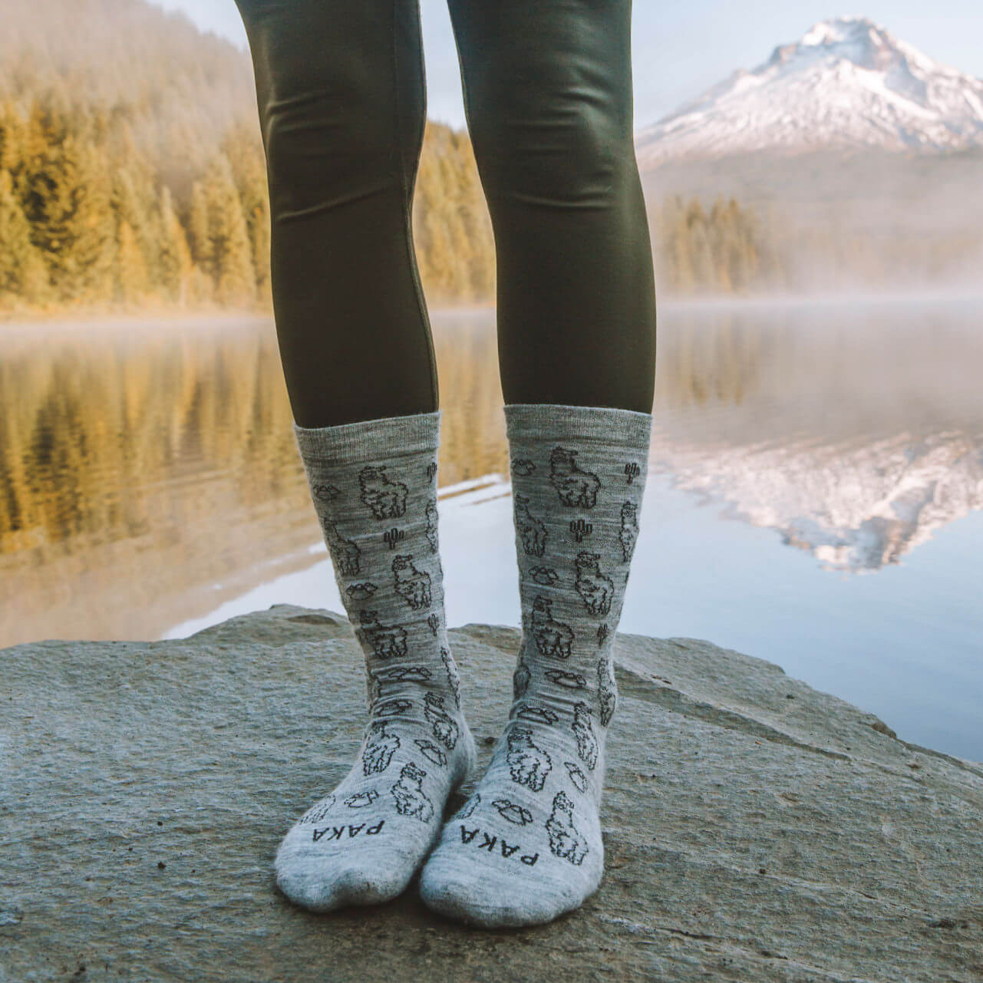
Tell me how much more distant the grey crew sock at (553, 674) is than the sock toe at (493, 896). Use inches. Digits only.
5.3

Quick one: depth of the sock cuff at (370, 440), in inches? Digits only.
38.7

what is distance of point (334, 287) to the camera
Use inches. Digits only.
38.6

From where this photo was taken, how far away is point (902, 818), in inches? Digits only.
41.7

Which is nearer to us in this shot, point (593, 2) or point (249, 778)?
point (593, 2)

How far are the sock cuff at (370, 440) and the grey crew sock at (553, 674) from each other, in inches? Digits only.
8.2

